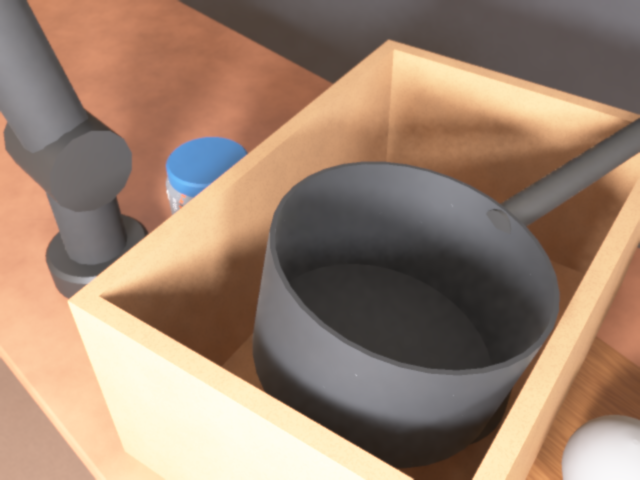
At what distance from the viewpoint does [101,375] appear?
18.26 inches

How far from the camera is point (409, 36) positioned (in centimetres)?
102.7

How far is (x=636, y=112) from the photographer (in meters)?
0.823

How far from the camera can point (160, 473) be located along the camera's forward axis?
51.7 cm

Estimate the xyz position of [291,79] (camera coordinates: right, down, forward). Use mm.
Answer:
(-37, -209, 924)

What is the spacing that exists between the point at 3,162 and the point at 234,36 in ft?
1.231

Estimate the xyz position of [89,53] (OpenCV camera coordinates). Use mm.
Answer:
(-318, -258, 980)

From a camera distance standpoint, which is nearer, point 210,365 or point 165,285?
point 210,365

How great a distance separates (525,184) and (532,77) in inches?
12.64

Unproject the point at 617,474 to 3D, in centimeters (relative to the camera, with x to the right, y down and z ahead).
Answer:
(18.7, 14.8, 44.6)

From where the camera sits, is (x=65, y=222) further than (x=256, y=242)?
Yes

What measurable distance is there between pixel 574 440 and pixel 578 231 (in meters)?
0.221

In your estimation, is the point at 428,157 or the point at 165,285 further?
the point at 428,157

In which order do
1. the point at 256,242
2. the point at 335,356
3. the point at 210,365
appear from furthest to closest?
the point at 256,242
the point at 210,365
the point at 335,356

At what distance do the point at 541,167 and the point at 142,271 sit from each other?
359 mm

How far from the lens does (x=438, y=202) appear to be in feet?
1.576

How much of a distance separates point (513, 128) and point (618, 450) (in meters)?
0.281

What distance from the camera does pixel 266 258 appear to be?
0.404m

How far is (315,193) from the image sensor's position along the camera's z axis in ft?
1.485

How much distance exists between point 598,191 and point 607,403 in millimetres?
175

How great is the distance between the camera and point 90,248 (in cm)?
61.8

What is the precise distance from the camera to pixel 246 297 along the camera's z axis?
1.898 feet

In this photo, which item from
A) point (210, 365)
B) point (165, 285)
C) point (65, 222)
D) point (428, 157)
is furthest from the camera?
point (428, 157)
